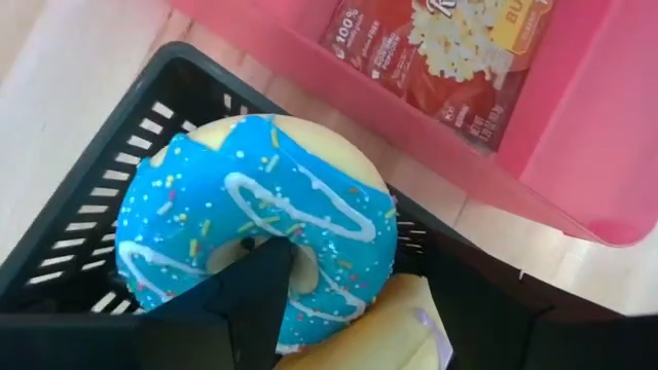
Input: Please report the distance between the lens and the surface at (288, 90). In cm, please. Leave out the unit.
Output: 16.4
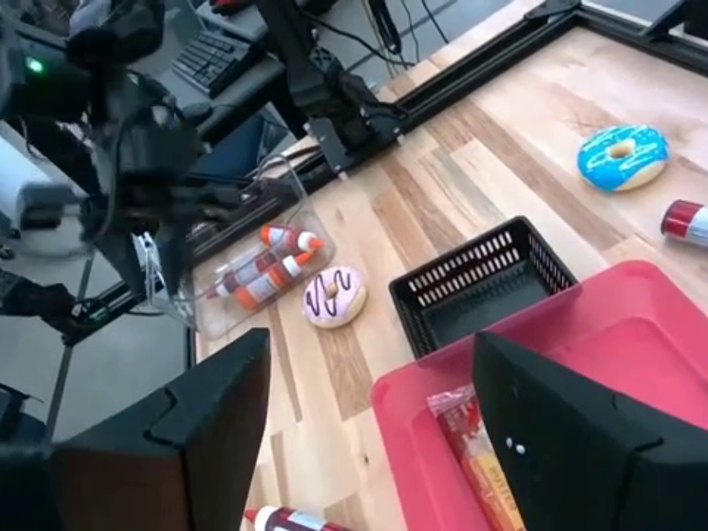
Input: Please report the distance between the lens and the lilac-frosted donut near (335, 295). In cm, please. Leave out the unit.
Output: 58.3
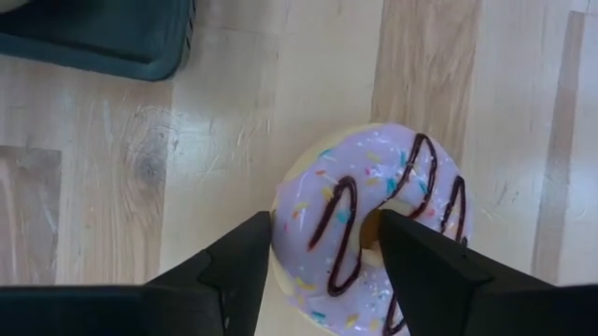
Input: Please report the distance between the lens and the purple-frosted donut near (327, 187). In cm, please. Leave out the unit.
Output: 10.0
